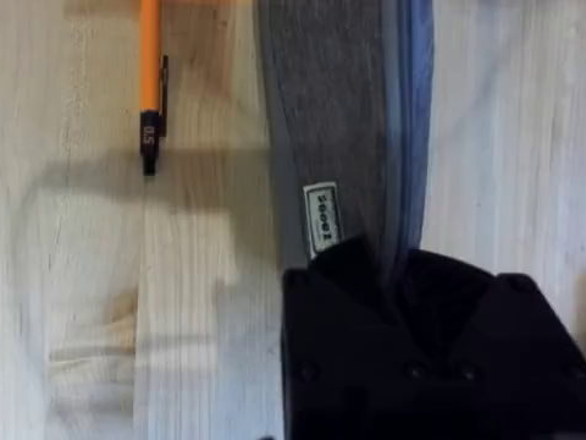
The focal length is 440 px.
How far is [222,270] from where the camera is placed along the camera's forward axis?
0.832 feet

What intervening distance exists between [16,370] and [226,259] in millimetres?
128

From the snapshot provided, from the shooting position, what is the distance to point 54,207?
23.7cm

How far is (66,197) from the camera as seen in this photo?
0.781 ft

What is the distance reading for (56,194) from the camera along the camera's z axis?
0.237 metres

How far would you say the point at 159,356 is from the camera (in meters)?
0.247

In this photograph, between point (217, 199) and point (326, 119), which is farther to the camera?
point (217, 199)

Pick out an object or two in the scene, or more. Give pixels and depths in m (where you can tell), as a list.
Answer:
- orange pen (150,73): 0.239 m
- fabric (343,122)

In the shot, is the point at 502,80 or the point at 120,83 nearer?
the point at 120,83

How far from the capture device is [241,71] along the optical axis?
0.839 ft

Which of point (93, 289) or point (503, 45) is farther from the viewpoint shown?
point (503, 45)

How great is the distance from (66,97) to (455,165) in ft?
0.756

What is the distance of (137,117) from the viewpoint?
0.245 meters

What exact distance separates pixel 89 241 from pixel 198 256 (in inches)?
2.36

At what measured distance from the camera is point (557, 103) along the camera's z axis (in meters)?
0.294

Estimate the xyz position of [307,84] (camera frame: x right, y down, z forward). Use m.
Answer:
(0.007, -0.064, 0.213)

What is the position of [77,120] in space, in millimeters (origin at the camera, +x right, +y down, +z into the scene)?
(-118, -55, 239)

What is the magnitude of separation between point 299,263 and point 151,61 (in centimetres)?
13.8
